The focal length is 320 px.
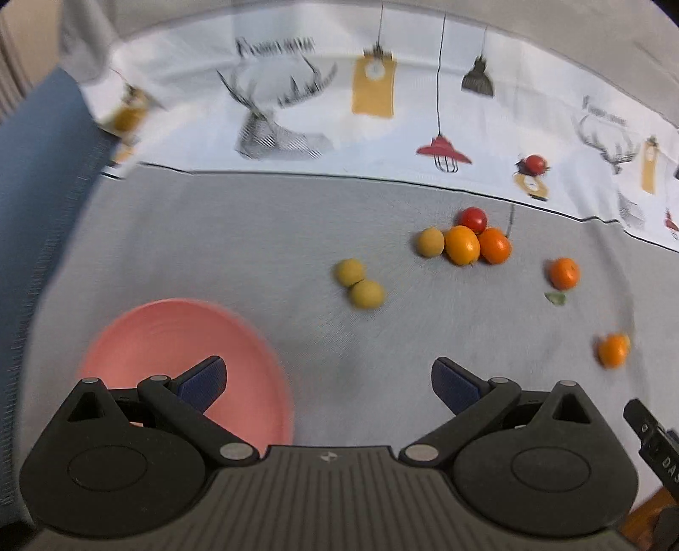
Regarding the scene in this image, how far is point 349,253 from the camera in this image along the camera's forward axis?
11.93 inches

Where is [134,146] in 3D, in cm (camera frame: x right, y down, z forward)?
(-29.1, -20.3, 36.8)

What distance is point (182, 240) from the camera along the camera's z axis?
303mm

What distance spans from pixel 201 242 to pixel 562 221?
1.467 ft

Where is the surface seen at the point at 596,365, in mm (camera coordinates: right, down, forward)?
(293, 90, 247)

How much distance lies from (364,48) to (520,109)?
10.27 inches

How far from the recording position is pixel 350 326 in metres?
0.270

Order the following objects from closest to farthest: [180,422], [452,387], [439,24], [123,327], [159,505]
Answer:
[159,505] < [180,422] < [452,387] < [123,327] < [439,24]

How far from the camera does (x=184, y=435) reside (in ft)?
0.210

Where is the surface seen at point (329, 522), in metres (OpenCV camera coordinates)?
(0.000, 0.040, 0.041)

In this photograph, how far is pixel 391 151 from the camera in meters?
0.370

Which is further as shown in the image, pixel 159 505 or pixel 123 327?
pixel 123 327

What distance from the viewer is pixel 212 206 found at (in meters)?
0.325

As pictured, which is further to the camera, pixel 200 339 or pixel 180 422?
pixel 200 339

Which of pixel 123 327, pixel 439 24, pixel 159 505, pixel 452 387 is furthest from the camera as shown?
pixel 439 24

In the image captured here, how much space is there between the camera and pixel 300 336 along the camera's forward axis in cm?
26.4

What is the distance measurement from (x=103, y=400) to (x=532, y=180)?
19.33 inches

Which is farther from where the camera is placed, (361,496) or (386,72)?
(386,72)

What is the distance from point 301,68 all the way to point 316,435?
0.439 m

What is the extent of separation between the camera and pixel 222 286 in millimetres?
282

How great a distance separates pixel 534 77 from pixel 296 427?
575mm

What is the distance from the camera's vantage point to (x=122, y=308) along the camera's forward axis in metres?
0.261

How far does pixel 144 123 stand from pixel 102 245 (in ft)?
0.767
